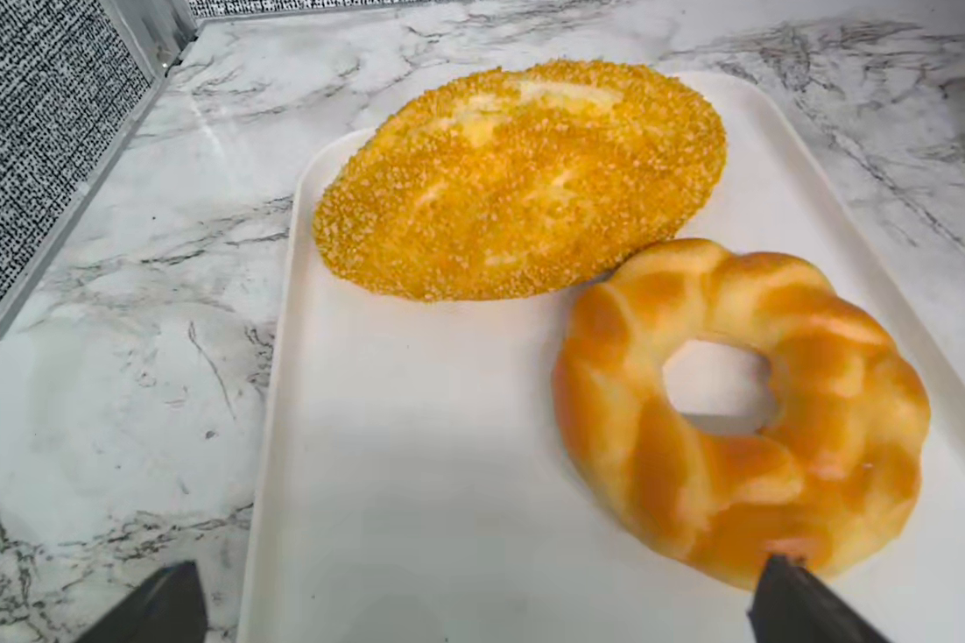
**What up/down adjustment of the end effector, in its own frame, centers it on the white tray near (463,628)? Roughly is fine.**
down by 0.06 meters

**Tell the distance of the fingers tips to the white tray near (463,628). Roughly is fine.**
about 0.07 meters

